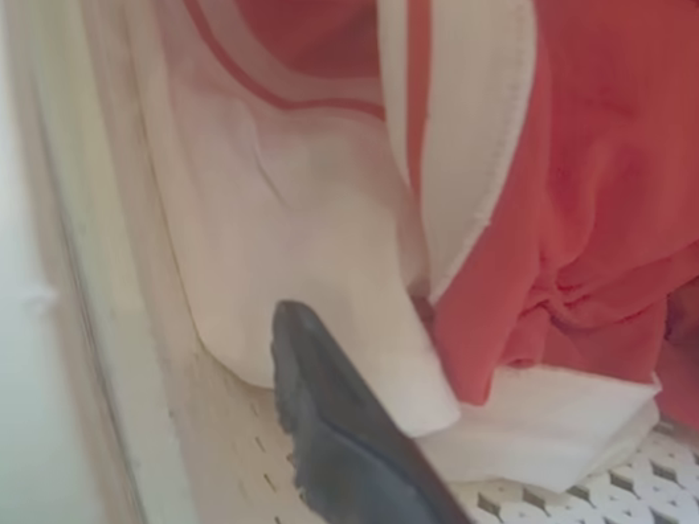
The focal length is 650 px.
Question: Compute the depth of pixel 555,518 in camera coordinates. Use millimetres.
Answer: roughly 175 millimetres

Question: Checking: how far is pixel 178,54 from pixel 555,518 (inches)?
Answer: roughly 5.6 inches

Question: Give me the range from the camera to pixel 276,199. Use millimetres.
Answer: roughly 145 millimetres

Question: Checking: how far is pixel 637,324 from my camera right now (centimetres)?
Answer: roughly 19.0 centimetres

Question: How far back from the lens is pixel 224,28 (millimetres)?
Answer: roughly 138 millimetres

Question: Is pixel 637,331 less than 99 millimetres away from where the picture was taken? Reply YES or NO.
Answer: NO

